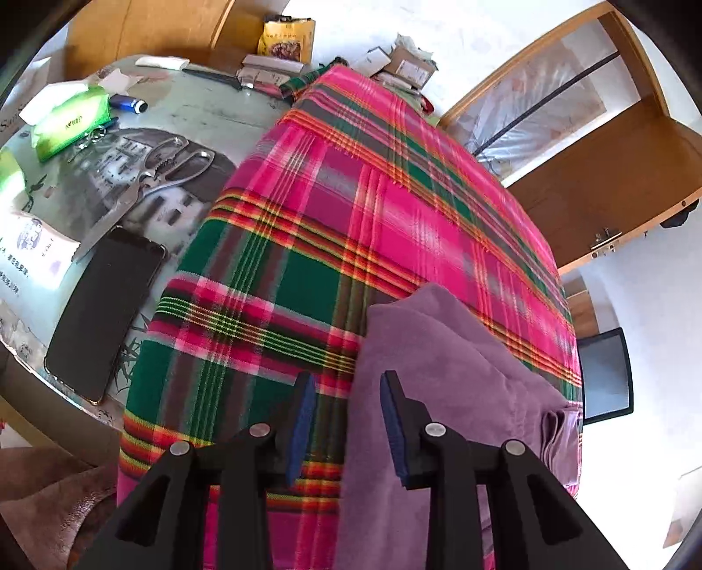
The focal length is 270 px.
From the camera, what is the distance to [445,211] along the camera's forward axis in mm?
280

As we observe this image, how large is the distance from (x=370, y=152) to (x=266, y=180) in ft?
0.437

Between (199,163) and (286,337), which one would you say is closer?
(286,337)

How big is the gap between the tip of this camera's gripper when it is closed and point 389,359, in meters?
0.024

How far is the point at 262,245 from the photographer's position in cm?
14.7

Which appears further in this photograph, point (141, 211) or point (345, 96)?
point (345, 96)

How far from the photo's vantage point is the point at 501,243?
0.356 m

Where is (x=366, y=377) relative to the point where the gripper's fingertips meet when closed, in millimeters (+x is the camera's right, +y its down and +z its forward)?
(10, 2, 7)

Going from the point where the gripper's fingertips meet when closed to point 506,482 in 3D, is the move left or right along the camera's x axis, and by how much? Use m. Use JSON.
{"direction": "right", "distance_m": 0.042}

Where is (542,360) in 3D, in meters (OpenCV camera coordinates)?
(0.288, 0.080, 0.317)

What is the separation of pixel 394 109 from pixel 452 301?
347 mm

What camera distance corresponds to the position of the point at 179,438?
9.3 centimetres

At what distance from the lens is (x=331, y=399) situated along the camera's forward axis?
0.140 m

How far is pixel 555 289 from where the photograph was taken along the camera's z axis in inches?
19.87

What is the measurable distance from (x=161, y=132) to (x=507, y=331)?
0.526 m

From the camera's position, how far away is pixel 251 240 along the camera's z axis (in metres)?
0.145

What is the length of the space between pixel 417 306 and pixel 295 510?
0.146m

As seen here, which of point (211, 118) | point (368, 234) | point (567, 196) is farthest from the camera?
point (567, 196)

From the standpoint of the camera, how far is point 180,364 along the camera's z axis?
0.105m

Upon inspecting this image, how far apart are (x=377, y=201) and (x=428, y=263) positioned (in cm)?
7.0

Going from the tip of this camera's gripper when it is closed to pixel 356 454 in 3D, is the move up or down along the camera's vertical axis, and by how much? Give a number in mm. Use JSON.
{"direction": "down", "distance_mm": 37}

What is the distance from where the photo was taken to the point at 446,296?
19.3cm

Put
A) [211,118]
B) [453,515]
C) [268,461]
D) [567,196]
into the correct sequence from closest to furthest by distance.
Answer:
[453,515] → [268,461] → [211,118] → [567,196]

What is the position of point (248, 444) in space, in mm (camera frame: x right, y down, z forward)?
(-30, 41, 69)

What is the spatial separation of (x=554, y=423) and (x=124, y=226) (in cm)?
54.9

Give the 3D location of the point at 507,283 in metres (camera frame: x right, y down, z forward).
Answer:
(0.214, -0.032, 0.314)

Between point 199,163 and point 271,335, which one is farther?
point 199,163
